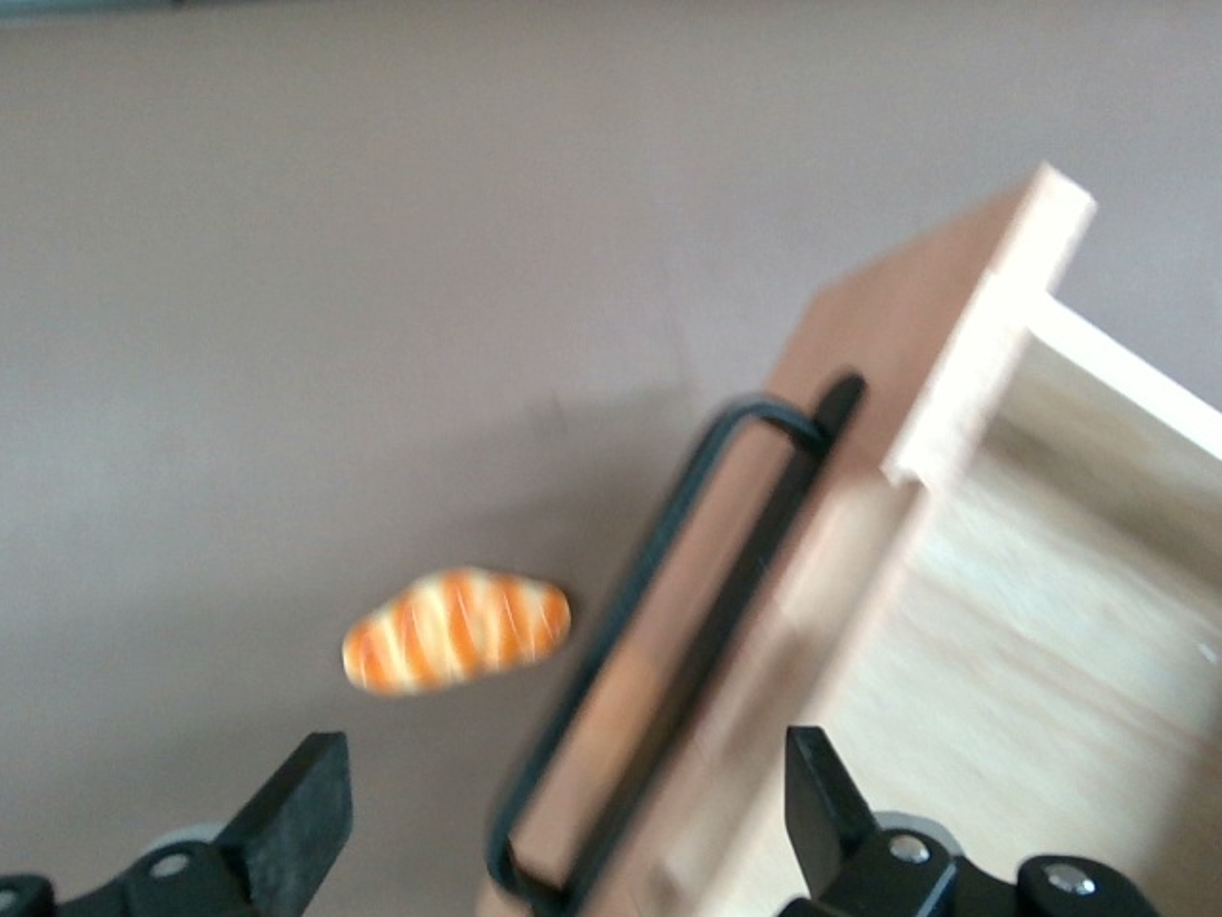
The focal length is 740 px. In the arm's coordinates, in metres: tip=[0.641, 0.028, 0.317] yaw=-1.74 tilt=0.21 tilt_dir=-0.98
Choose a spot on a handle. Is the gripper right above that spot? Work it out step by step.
Handle: at (606, 644)
Where the gripper would land: (519, 545)
Error right in the picture ≈ 0.016 m
Error up in the picture ≈ 0.002 m
Picture right, in the arm's axes = (cos(yaw), sin(yaw)) = (cos(-1.74), sin(-1.74)) = (-0.168, -0.986)
Picture up, in the arm's axes = (-sin(yaw), cos(yaw)) = (0.986, -0.168)
Move = error right × picture right + error up × picture up = 0.016 × (-0.168, -0.986) + 0.002 × (0.986, -0.168) = (-0.001, -0.016) m
New position = tip + move = (0.641, 0.028) + (-0.001, -0.016) = (0.640, 0.012) m
Length of the move = √((-0.001)² + (-0.016)²) = 0.016 m
Lined up (within 0.02 m)? 0.016 < 0.02, so yes
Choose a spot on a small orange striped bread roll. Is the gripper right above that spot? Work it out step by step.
Small orange striped bread roll: at (461, 629)
Where the gripper would land: (519, 545)
Error right in the picture ≈ -0.036 m
Error up in the picture ≈ -0.045 m
Picture right, in the arm's axes = (cos(yaw), sin(yaw)) = (cos(-1.74), sin(-1.74)) = (-0.168, -0.986)
Picture up, in the arm's axes = (-sin(yaw), cos(yaw)) = (0.986, -0.168)
Move = error right × picture right + error up × picture up = -0.036 × (-0.168, -0.986) + (-0.045) × (0.986, -0.168) = (-0.038, 0.043) m
New position = tip + move = (0.641, 0.028) + (-0.038, 0.043) = (0.603, 0.071) m
Length of the move = √((-0.038)² + 0.043²) = 0.057 m
Lined up (within 0.02 m)? 0.057 ≥ 0.02, so no
